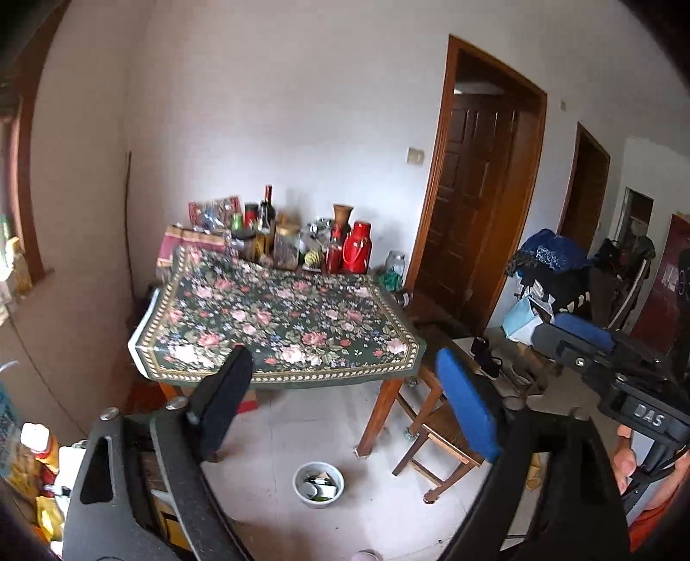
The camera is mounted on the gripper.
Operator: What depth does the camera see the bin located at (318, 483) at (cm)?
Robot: 77.9
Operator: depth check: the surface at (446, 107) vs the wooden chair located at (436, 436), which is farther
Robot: surface at (446, 107)
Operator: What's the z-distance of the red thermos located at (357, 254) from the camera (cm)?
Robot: 97.2
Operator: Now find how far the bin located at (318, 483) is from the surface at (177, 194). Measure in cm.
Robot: 138.0
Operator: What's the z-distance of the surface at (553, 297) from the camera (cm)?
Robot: 129.5
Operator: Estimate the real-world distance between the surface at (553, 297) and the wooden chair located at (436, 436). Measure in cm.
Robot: 124.2
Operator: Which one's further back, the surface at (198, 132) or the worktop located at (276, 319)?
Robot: surface at (198, 132)
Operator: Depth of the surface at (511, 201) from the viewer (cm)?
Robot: 158.3
